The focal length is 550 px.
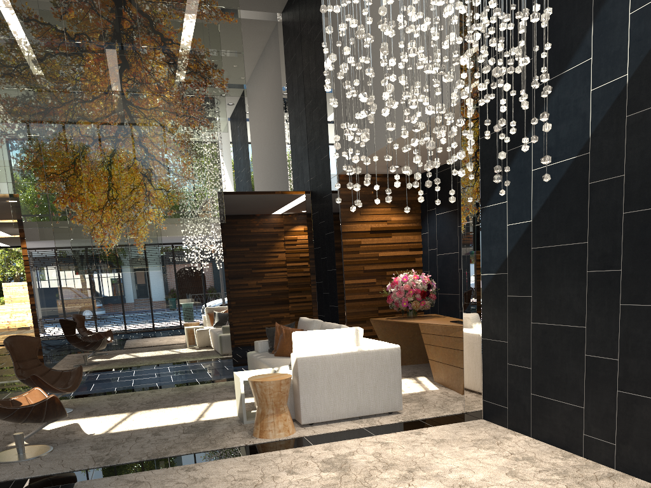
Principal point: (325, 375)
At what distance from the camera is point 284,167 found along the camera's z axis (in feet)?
29.2

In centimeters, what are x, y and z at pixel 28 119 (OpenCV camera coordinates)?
(-374, -324, 691)

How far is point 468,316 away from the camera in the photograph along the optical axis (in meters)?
5.03

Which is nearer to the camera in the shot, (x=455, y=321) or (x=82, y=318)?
(x=455, y=321)

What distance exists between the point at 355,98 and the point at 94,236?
3.85 metres

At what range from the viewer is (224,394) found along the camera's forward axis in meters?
6.79

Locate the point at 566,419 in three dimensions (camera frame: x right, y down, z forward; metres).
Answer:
(1.74, 0.31, 3.96)

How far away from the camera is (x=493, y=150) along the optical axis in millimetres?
4419

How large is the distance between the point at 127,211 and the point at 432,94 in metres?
4.34

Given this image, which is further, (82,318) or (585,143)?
(82,318)

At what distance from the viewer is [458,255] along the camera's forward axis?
7413 millimetres

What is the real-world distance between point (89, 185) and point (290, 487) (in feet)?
18.6

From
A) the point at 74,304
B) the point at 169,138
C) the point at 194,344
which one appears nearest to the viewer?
the point at 169,138

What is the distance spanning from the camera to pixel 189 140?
7.53m

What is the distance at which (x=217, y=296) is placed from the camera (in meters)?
8.86

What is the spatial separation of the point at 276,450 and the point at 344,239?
440 cm

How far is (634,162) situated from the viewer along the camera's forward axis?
3.19m

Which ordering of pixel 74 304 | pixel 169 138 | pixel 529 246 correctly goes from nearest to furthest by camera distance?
pixel 529 246, pixel 169 138, pixel 74 304

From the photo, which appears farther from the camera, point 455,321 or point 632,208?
point 455,321

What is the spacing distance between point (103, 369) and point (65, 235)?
2156 millimetres

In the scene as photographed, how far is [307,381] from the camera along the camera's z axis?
4.98m

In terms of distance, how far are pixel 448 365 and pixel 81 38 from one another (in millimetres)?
6185

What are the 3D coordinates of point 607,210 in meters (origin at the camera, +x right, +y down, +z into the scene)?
(1.76, -1.03, 3.41)
